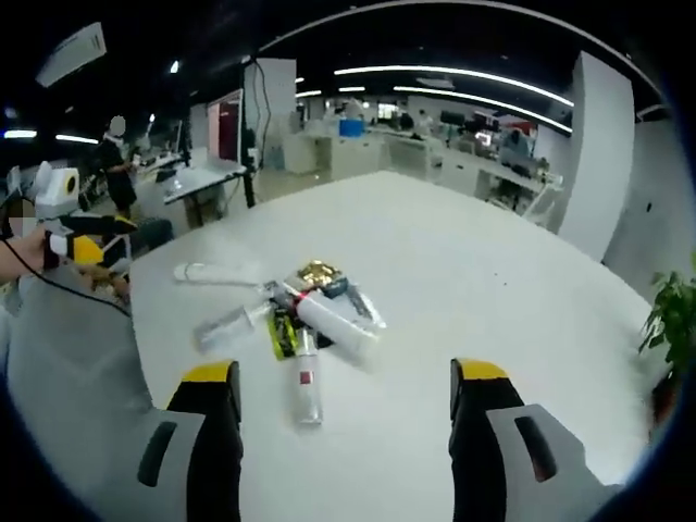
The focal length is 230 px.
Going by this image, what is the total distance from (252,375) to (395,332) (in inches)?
8.06

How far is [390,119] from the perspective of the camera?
14.513ft

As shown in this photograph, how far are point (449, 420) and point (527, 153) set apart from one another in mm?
4162

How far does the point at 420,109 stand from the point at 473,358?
17.699ft

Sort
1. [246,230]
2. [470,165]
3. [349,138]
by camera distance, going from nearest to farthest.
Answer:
[246,230] < [470,165] < [349,138]

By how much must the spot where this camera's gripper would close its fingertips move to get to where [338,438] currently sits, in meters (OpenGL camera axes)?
(-0.017, -0.132, -0.065)

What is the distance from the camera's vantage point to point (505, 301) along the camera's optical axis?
0.364 meters

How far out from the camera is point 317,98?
14.316 feet

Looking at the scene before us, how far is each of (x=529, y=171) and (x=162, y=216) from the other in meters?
3.726

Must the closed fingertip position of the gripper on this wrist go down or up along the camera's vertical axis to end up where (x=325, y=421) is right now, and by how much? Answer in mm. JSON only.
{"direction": "down", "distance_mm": 119}

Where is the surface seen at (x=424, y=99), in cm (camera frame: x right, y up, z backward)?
(176.6, 356.7, -389.3)

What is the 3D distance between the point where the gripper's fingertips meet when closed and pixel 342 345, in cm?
16.5

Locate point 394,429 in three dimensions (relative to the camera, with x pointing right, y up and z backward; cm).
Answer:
(5.5, -18.3, -20.1)

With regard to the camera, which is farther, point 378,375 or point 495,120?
point 495,120

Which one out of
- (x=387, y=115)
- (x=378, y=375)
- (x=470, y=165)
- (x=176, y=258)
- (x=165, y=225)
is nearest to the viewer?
(x=378, y=375)

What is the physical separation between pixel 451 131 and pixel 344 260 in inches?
200.14

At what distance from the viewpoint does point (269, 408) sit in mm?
216

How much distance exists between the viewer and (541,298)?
1.198ft

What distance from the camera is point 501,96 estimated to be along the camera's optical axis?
2943mm

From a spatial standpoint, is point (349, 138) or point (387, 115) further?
point (387, 115)

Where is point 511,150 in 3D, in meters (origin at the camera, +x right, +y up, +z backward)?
(2.520, 1.682, -2.477)

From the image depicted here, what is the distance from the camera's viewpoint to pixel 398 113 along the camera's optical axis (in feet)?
14.138

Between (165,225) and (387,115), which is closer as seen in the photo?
(165,225)

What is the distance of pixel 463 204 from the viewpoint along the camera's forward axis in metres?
0.791

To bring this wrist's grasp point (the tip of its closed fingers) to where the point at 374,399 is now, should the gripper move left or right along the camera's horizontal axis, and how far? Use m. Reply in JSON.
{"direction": "right", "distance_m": 0.025}

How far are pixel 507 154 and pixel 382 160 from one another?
201.1 cm

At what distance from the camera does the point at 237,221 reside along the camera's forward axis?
0.604 metres
